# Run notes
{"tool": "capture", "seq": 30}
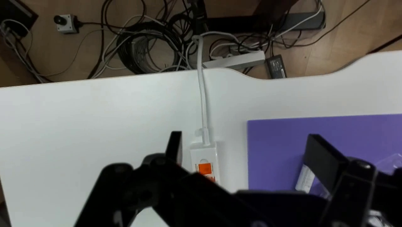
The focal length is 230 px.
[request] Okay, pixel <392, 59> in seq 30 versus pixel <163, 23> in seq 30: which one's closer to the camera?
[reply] pixel <392, 59> in seq 30
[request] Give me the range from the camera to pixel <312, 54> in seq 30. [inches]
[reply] about 44.4 inches
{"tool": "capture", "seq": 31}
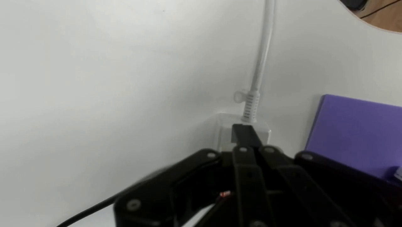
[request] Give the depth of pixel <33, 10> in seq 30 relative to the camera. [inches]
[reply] about 48.0 inches
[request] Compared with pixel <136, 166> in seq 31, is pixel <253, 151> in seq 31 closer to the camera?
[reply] yes
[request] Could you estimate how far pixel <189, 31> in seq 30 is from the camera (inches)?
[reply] about 44.9 inches
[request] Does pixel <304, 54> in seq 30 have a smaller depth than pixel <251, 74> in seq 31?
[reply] no
